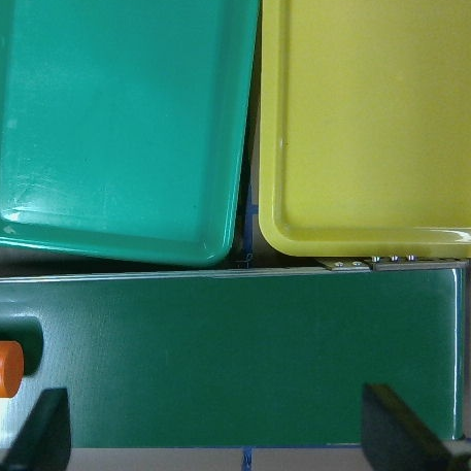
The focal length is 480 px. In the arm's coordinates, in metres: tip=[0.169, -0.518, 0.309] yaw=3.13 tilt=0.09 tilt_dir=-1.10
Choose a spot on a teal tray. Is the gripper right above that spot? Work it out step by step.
Teal tray: at (113, 79)
Where the gripper would land: (204, 283)
Gap right in the image ≈ -0.082 m
Gap up in the image ≈ 0.188 m
Image right, in the arm's axes = (cos(yaw), sin(yaw)) = (cos(3.13), sin(3.13)) = (-1.000, 0.012)
Image up, in the arm's axes = (-sin(yaw), cos(yaw)) = (-0.012, -1.000)
Move = gap right × image right + gap up × image up = -0.082 × (-1.000, 0.012) + 0.188 × (-0.012, -1.000) = (0.080, -0.189) m
New position = tip + move = (0.169, -0.518) + (0.080, -0.189) = (0.249, -0.707) m
Distance to move = √(0.080² + (-0.189)²) = 0.205 m
Lined up (within 0.02 m)? 0.205 ≥ 0.02, so no
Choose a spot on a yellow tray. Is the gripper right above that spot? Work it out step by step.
Yellow tray: at (381, 156)
Where the gripper would land: (204, 283)
Gap right in the image ≈ 0.170 m
Gap up in the image ≈ 0.109 m
Image right, in the arm's axes = (cos(yaw), sin(yaw)) = (cos(3.13), sin(3.13)) = (-1.000, 0.012)
Image up, in the arm's axes = (-sin(yaw), cos(yaw)) = (-0.012, -1.000)
Move = gap right × image right + gap up × image up = 0.170 × (-1.000, 0.012) + 0.109 × (-0.012, -1.000) = (-0.171, -0.107) m
New position = tip + move = (0.169, -0.518) + (-0.171, -0.107) = (-0.002, -0.625) m
Distance to move = √((-0.171)² + (-0.107)²) = 0.202 m
Lined up (within 0.02 m)? 0.202 ≥ 0.02, so no
